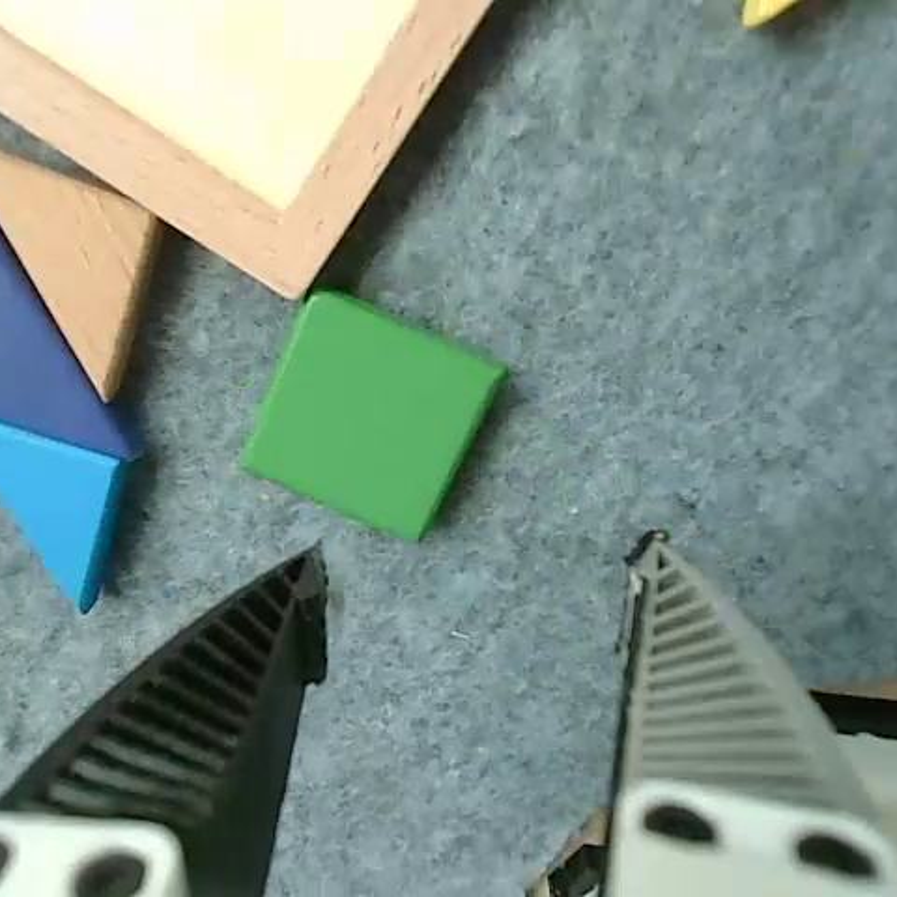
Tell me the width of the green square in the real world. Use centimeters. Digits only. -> 3.5
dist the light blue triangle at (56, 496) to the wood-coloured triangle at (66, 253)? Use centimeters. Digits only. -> 4.4
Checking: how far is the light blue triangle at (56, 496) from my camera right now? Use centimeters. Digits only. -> 15.3
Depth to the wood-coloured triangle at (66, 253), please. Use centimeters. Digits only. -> 13.8
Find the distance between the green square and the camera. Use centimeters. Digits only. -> 14.2
